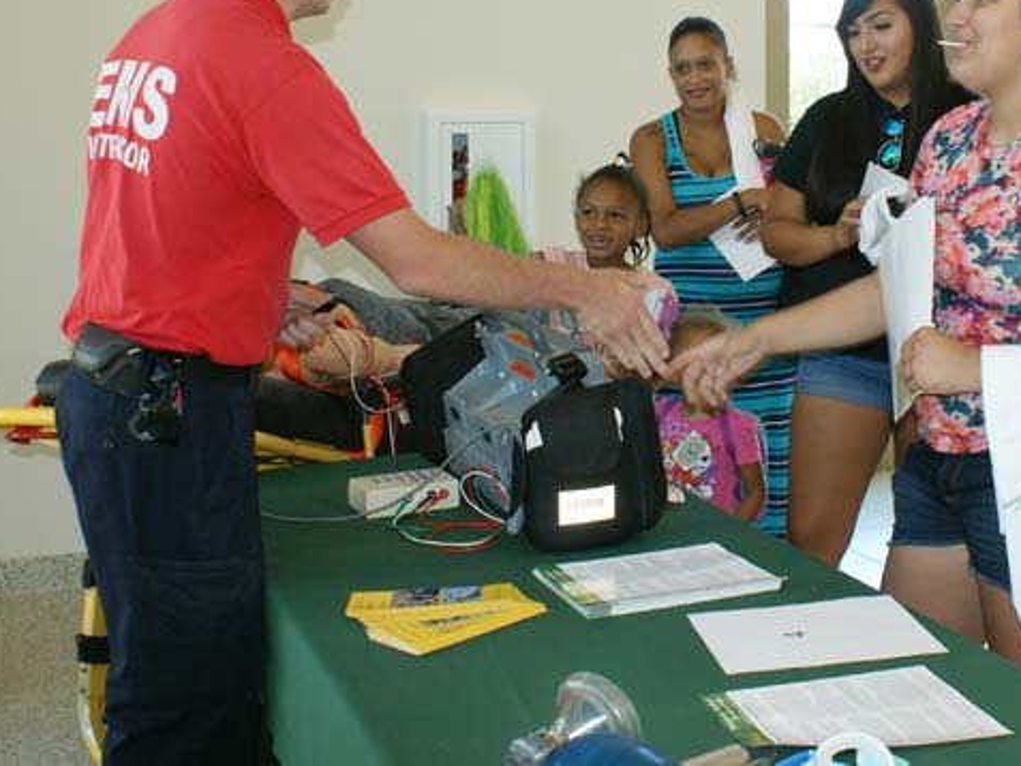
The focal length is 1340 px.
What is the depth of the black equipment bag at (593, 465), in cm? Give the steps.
Edge pixels: (593, 383), (593, 549)
True size ≈ 25.6 cm
Size in the image = 549 - 383 = 166 px
Distance from the camera = focal length · true size / size in the image = 1340 · 25.6 / 166 = 206.7 cm
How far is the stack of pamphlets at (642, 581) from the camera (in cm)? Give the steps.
Edge pixels: (533, 570), (782, 584)
True size ≈ 35.6 cm
Size in the image = √((782 - 533)² + (584 - 570)²) = 249 px
Distance from the camera = focal length · true size / size in the image = 1340 · 35.6 / 249 = 191.6 cm
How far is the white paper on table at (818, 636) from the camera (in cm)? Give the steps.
Edge pixels: (689, 616), (947, 649)
True size ≈ 33.1 cm
Size in the image = √((947 - 689)² + (649 - 616)²) = 260 px
Distance from the camera = focal length · true size / size in the image = 1340 · 33.1 / 260 = 170.6 cm
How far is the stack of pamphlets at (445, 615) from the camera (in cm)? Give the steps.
Edge pixels: (346, 617), (546, 606)
True size ≈ 27.1 cm
Size in the image = √((546 - 346)² + (617 - 606)²) = 200 px
Distance from the camera = focal length · true size / size in the image = 1340 · 27.1 / 200 = 181.6 cm
